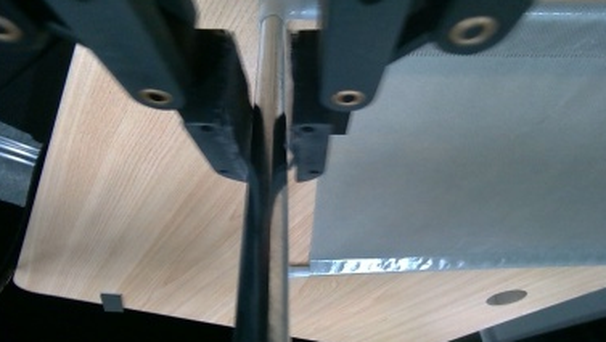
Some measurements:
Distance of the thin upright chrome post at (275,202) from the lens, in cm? Around 8.2 cm.
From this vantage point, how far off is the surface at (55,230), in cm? Estimated at 28.6 cm.
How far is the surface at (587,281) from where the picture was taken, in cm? I'd say 41.4 cm.
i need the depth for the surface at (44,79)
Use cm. Close to 23.2 cm.
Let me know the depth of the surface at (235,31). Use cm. About 16.9 cm.
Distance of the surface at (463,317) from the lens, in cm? It's about 48.2 cm away.
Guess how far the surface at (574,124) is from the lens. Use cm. Somewhere near 22.4 cm.
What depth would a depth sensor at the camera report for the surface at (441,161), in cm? Roughly 24.5 cm from the viewpoint.
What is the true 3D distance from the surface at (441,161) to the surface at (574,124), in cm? Around 8.6 cm, point to point.
